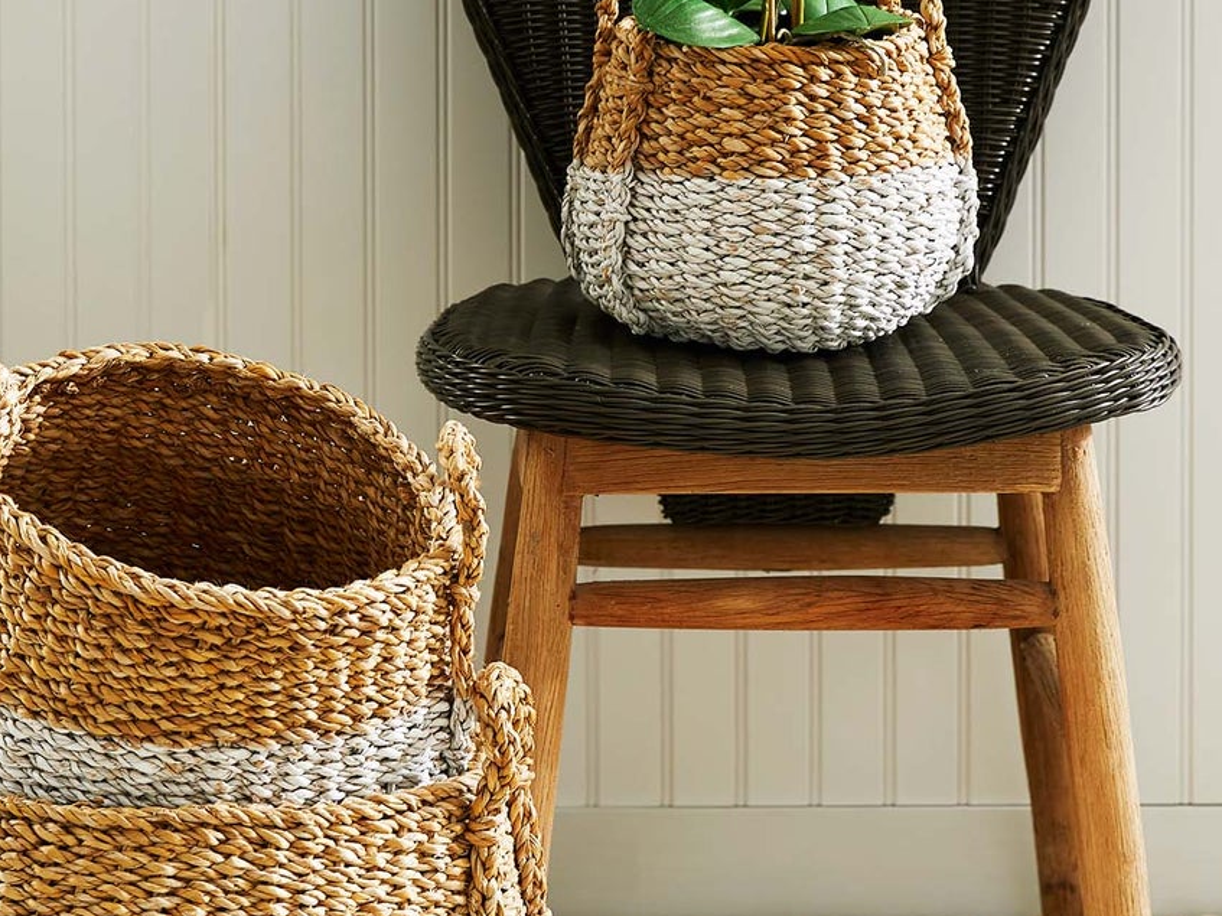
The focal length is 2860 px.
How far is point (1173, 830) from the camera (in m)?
2.159
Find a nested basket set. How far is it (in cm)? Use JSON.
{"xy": [159, 856], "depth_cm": 151.7}
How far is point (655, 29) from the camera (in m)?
1.735
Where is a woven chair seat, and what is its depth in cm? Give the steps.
Location: (801, 393)
Endpoints: (419, 374), (1176, 374)
Size in pixels = 1176 − 419 = 757 px
Physical size ≈ 44.8 cm
Depth = focal length × physical size / size in pixels = 2860 × 44.8 / 757 = 169.3 cm
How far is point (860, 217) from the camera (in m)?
1.724
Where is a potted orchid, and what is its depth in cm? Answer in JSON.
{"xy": [792, 55], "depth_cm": 172.9}
